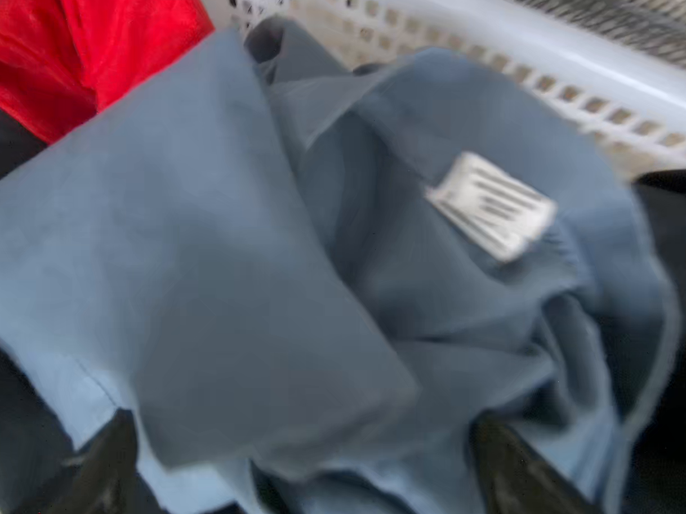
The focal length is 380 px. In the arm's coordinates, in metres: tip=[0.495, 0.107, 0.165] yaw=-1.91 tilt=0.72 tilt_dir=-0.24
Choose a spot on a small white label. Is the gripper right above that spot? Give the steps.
Small white label: pixel (492, 205)
Going straight down, the gripper lands at: (308, 407)
Gap right in the picture ≈ 0.048 m
Gap up in the picture ≈ 0.050 m
Picture right, in the arm's axes = (cos(yaw), sin(yaw)) = (cos(-1.91), sin(-1.91)) = (-0.333, -0.943)
Picture up, in the arm's axes = (-sin(yaw), cos(yaw)) = (0.943, -0.333)
Move = gap right · picture right + gap up · picture up = 0.048 · (-0.333, -0.943) + 0.050 · (0.943, -0.333) = (0.031, -0.062) m
Goal = tip + move = (0.495, 0.107) + (0.031, -0.062) = (0.526, 0.045) m
Length of the move = √(0.031² + (-0.062)²) = 0.069 m
Lined up (within 0.02 m)? 0.069 ≥ 0.02, so no
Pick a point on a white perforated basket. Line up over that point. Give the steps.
White perforated basket: pixel (457, 30)
Going straight down, the gripper lands at: (308, 407)
Gap right in the picture ≈ 0.064 m
Gap up in the picture ≈ 0.134 m
Picture right, in the arm's axes = (cos(yaw), sin(yaw)) = (cos(-1.91), sin(-1.91)) = (-0.333, -0.943)
Picture up, in the arm's axes = (-sin(yaw), cos(yaw)) = (0.943, -0.333)
Move = gap right · picture right + gap up · picture up = 0.064 · (-0.333, -0.943) + 0.134 · (0.943, -0.333) = (0.105, -0.105) m
Goal = tip + move = (0.495, 0.107) + (0.105, -0.105) = (0.600, 0.002) m
Length of the move = √(0.105² + (-0.105)²) = 0.148 m
Lined up before moving (within 0.02 m)? 0.148 ≥ 0.02, so no
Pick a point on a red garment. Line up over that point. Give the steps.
Red garment: pixel (77, 17)
Going straight down, the gripper lands at: (308, 407)
Gap right in the picture ≈ -0.108 m
Gap up in the picture ≈ 0.154 m
Picture right, in the arm's axes = (cos(yaw), sin(yaw)) = (cos(-1.91), sin(-1.91)) = (-0.333, -0.943)
Picture up, in the arm's axes = (-sin(yaw), cos(yaw)) = (0.943, -0.333)
Move = gap right · picture right + gap up · picture up = -0.108 · (-0.333, -0.943) + 0.154 · (0.943, -0.333) = (0.181, 0.051) m
Goal = tip + move = (0.495, 0.107) + (0.181, 0.051) = (0.676, 0.158) m
Length of the move = √(0.181² + 0.051²) = 0.188 m
Lined up before moving (within 0.02 m)? 0.188 ≥ 0.02, so no
